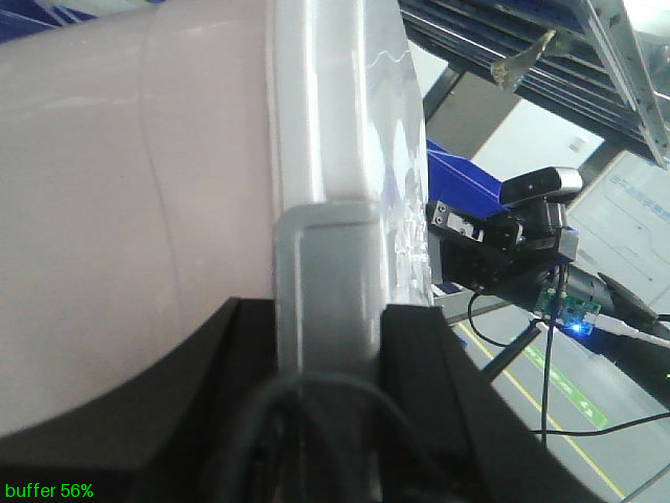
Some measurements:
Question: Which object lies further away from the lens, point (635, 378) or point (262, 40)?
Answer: Point (635, 378)

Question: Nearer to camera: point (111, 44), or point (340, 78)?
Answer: Point (340, 78)

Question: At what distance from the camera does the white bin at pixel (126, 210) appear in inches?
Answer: ~5.2 inches

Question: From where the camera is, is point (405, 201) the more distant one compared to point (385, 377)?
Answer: Yes

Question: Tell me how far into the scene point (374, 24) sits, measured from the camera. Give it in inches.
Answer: ~5.7 inches

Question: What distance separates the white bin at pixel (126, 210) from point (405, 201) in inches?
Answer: ~4.6 inches

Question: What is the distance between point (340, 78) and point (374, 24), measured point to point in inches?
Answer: ~1.6 inches

